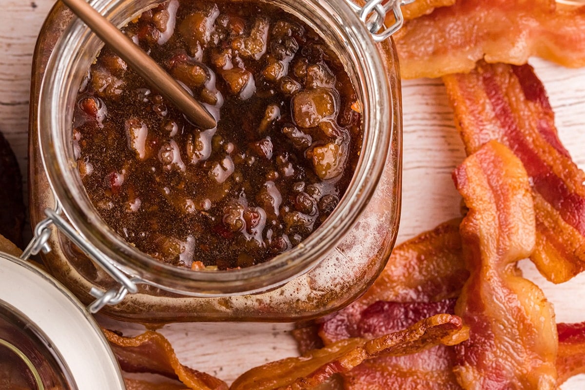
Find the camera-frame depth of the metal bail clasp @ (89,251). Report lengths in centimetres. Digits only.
24.7

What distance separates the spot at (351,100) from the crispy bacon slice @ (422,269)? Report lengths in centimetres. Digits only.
7.9

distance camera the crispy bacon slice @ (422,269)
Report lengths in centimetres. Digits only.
31.4

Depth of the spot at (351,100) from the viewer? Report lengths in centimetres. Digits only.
25.8

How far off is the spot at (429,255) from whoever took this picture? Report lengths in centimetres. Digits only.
31.3

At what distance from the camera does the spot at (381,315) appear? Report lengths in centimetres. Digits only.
30.9

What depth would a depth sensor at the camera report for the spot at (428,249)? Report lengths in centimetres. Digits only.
31.3

